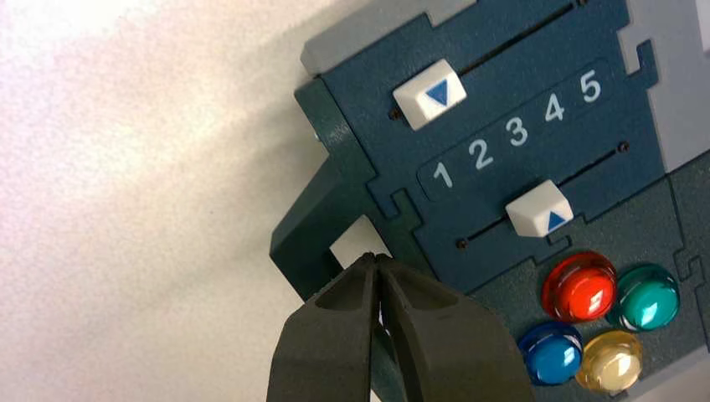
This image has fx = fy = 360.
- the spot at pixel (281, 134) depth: 19.1 centimeters
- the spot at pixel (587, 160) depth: 12.3 centimeters
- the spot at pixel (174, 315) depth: 21.4 centimeters
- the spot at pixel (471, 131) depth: 11.4 centimeters
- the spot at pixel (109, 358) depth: 21.5 centimeters
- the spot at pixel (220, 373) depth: 23.2 centimeters
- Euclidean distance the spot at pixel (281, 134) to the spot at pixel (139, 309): 13.2 centimeters
